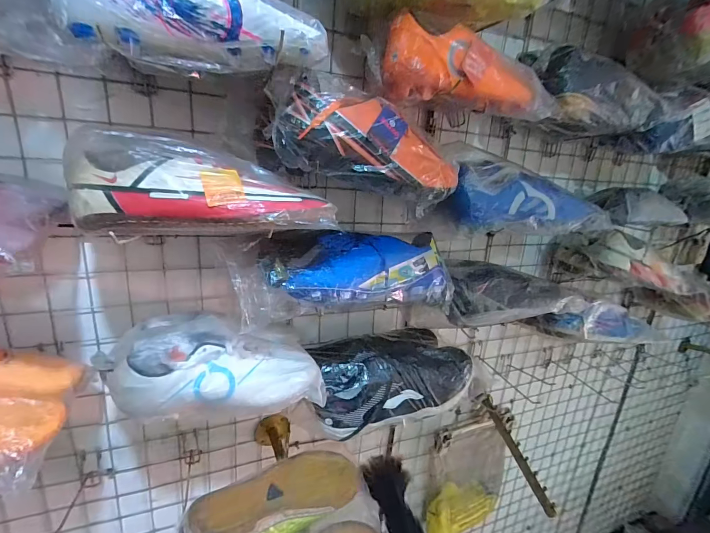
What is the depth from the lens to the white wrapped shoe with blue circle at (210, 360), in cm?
47.1
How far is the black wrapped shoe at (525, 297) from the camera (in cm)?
62.4
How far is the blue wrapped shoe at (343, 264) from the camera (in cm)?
51.0
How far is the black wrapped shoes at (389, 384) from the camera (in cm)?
59.6
